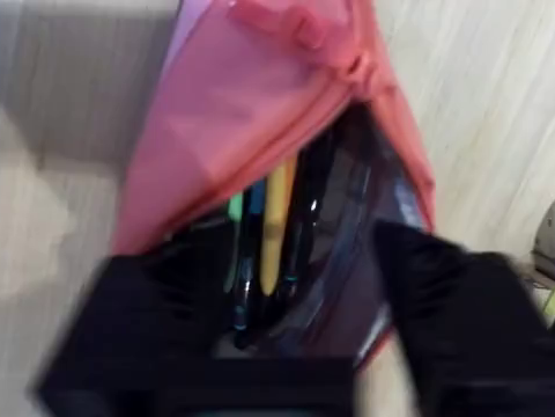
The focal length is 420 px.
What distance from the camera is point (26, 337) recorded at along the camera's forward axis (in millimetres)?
232

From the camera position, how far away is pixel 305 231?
0.762 ft

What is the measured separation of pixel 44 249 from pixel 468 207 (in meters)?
0.30

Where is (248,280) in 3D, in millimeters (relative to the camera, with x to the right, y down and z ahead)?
(-16, 39, 232)

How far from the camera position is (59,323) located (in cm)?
23.6

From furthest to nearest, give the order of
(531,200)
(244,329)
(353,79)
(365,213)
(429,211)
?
1. (531,200)
2. (244,329)
3. (365,213)
4. (429,211)
5. (353,79)

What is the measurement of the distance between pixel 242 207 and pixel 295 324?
3.08 inches

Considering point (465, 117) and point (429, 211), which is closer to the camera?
point (429, 211)

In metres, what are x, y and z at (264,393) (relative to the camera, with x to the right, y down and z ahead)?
(-0.003, 0.042, 0.097)

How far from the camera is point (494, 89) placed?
0.30 m

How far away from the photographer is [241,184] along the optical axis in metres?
0.18

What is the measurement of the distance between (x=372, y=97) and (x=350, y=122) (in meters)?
0.04

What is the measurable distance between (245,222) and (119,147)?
73 millimetres

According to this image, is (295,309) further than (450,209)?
No

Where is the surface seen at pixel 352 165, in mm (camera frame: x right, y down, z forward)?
(38, -22, 215)

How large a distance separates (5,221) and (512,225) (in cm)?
37.7

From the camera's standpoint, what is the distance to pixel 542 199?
374 mm

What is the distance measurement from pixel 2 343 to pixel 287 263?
0.501 ft

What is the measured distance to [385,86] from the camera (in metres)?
0.17

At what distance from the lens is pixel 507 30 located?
0.28 meters

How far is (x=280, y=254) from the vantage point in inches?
9.17

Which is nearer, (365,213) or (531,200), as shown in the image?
(365,213)

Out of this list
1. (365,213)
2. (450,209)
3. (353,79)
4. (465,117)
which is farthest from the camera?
(450,209)
